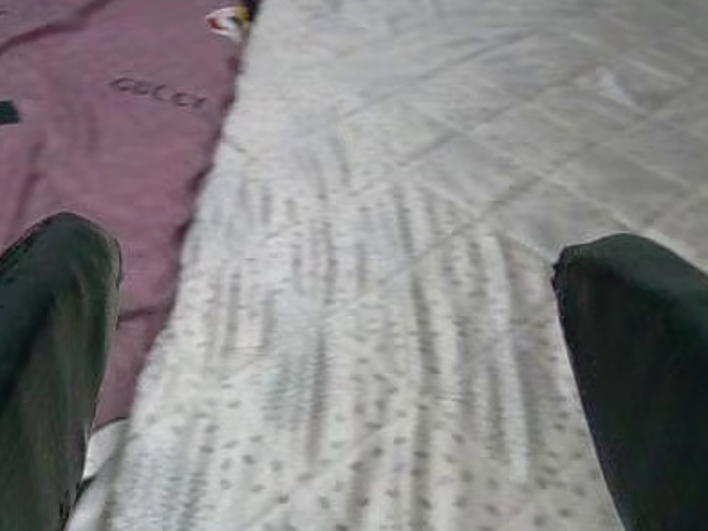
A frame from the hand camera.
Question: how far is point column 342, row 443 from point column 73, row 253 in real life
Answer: 0.424 metres

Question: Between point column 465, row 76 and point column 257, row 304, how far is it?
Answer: 0.413 metres

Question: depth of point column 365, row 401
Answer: 0.514 metres

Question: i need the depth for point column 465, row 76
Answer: 0.832 metres

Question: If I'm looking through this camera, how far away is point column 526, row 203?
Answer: 0.684 metres

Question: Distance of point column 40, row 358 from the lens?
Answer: 0.068 metres

